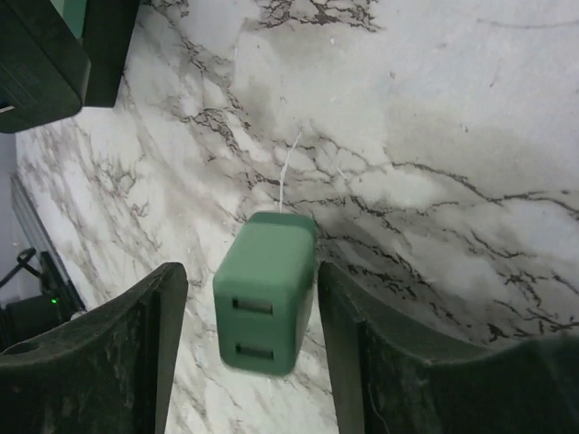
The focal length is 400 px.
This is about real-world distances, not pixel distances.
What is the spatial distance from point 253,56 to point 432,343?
15.2cm

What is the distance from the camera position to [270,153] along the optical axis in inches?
7.31

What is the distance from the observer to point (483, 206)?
4.85 inches

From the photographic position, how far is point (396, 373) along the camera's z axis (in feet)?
0.203

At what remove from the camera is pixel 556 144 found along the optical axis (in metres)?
0.108

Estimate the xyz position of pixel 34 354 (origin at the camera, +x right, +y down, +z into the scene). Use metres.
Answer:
(-0.042, 0.023, 0.062)

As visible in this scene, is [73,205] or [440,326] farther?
[73,205]

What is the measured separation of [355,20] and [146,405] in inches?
5.49

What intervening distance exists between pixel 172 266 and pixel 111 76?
0.207 m

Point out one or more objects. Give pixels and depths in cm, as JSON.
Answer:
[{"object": "veined marble table", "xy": [471, 135], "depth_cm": 12.2}, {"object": "green plug", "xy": [262, 291], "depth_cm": 11.4}]

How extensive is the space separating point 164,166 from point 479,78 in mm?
197

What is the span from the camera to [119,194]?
32.1 cm

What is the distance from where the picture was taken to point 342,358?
0.103 m

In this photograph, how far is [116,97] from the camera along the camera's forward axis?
11.59 inches

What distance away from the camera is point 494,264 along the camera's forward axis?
0.406 ft

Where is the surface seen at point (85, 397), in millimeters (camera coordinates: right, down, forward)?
(-35, 31, 65)

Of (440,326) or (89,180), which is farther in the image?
(89,180)

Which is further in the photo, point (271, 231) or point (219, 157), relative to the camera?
point (219, 157)
